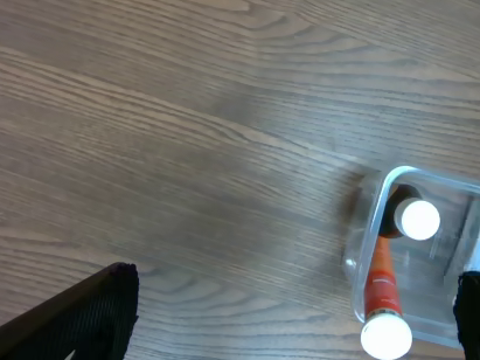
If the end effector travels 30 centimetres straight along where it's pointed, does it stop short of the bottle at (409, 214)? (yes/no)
No.
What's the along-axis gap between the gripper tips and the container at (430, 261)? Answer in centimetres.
23.7 centimetres.
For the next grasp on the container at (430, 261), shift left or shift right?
Right.
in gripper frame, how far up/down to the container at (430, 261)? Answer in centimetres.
Down 20.9 centimetres.
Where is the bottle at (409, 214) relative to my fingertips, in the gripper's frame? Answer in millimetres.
Right 85 millimetres / down 94 millimetres / forward 162 millimetres.
